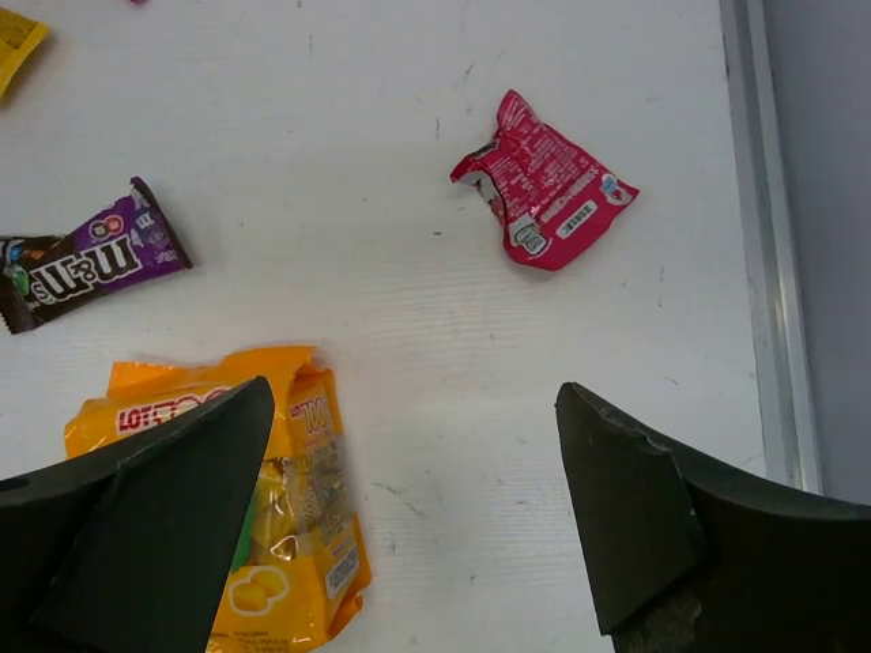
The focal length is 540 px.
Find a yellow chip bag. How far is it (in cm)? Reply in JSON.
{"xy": [301, 572], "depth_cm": 25.5}
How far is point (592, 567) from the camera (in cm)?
11.8
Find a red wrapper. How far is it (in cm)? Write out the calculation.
Position in the image: (554, 197)
Opposite edges: (482, 150), (595, 240)
Span in pixels = sqrt((595 - 482)**2 + (240 - 150)**2) = 144 px
Actual span ~ 8.8 cm
Depth = focal length * actual span / span in pixels = 540 * 8.8 / 144 = 33.0 cm
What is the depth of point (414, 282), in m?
0.336
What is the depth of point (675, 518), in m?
0.078
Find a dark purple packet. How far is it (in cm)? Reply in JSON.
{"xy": [128, 245], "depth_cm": 32.5}
